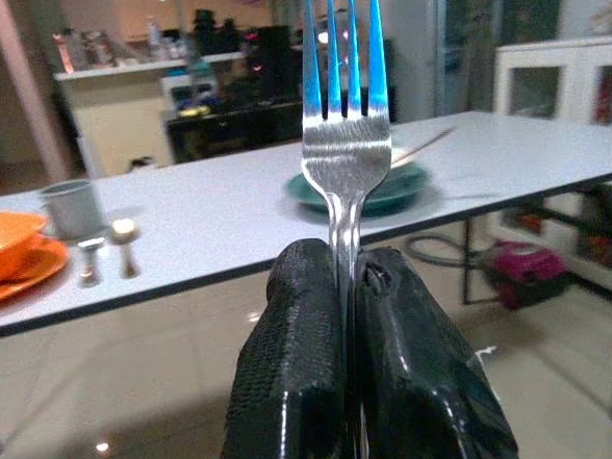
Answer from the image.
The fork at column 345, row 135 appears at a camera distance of 11.8 centimetres.
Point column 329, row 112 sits 12.1 centimetres from the camera.
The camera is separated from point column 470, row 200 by 59.0 centimetres.
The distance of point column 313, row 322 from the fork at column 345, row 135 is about 6.6 centimetres.
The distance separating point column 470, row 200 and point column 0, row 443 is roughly 126.9 centimetres.
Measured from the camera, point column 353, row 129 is 11.8 centimetres away.
